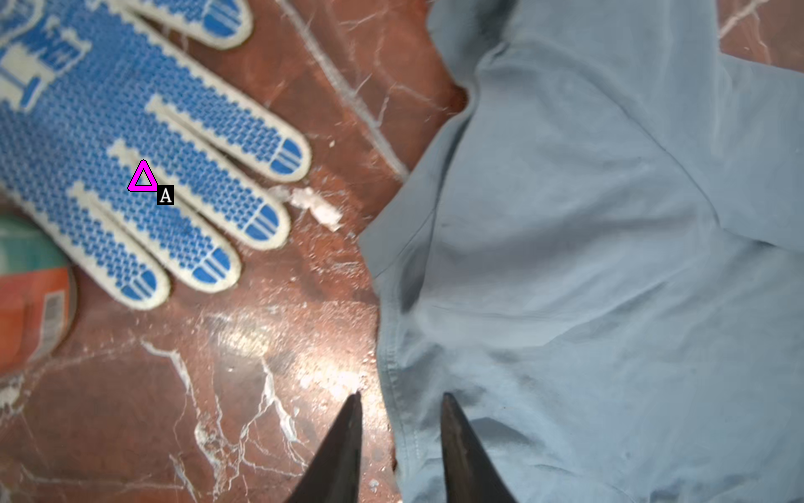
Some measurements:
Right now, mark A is 166 mm from the gripper tips.
